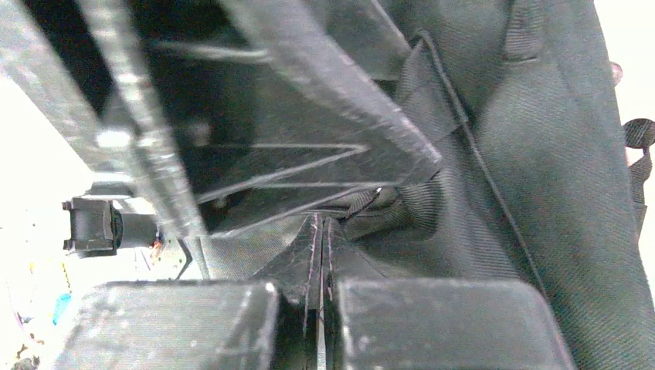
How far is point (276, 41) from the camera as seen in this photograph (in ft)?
0.168

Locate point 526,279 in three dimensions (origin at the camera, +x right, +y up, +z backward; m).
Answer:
(0.072, -0.034, -0.121)

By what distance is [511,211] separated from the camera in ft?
0.397

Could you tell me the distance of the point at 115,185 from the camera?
8.1cm

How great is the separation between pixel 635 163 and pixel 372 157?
211 millimetres

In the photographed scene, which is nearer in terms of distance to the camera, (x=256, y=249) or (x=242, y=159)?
(x=242, y=159)

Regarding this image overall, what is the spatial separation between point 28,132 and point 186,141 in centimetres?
77.2

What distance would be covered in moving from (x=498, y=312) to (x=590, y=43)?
0.124m

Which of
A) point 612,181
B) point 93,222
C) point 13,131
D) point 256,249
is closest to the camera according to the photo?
point 612,181

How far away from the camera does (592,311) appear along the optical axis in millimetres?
117

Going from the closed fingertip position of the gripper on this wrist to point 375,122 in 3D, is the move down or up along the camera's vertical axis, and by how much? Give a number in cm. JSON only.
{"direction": "up", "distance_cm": 3.3}

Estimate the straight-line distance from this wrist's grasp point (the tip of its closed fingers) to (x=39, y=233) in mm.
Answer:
397

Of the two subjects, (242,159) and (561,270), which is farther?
(561,270)

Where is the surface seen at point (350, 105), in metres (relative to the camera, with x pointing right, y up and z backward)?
(0.005, 0.018, -0.074)

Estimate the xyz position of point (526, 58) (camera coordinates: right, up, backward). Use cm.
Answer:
(6.8, 4.4, -11.4)

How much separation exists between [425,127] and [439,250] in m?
0.046

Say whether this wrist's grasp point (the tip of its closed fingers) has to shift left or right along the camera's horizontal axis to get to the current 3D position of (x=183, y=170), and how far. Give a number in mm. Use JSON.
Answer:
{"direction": "left", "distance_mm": 27}

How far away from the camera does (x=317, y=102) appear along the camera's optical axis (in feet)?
0.241

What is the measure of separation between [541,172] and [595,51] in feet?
0.147

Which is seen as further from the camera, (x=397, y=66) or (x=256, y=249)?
(x=256, y=249)

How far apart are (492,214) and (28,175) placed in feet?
2.843

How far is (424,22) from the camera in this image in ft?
0.412

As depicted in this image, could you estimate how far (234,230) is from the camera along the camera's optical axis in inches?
3.81

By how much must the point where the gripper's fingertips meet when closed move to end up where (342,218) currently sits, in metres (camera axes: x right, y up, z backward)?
(0.009, 0.002, -0.005)

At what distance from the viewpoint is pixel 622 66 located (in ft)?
0.694

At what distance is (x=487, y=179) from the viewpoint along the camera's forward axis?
12.2cm

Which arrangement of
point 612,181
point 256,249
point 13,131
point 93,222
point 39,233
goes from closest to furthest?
1. point 612,181
2. point 256,249
3. point 39,233
4. point 93,222
5. point 13,131
